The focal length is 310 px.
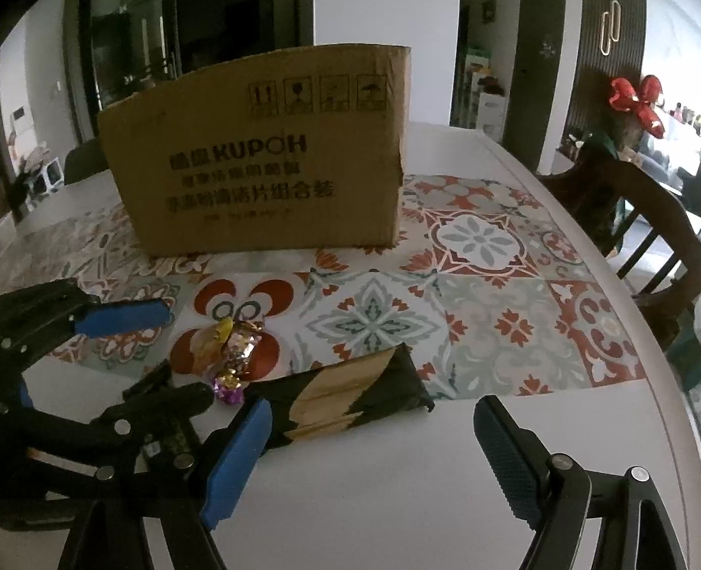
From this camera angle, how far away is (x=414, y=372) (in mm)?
144

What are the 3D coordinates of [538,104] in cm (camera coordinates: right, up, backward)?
(164.2, 169.8, -203.0)

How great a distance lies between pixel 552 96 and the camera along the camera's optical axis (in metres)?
1.776

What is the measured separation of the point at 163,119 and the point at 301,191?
0.381 feet

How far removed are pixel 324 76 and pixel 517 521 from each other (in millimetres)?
249

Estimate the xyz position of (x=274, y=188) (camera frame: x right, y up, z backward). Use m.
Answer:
(-0.053, 0.067, -0.201)

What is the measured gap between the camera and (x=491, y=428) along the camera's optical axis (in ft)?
0.292

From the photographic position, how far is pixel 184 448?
0.379 ft

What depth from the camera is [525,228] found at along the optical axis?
0.262m

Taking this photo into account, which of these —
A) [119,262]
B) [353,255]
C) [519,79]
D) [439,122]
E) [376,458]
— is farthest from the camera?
[519,79]

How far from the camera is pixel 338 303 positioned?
196mm

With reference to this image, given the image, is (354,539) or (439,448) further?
(439,448)

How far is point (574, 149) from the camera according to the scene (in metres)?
1.591

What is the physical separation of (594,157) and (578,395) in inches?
20.06

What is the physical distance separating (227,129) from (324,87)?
0.067m

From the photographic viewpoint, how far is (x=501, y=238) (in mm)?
248

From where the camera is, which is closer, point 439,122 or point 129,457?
point 129,457
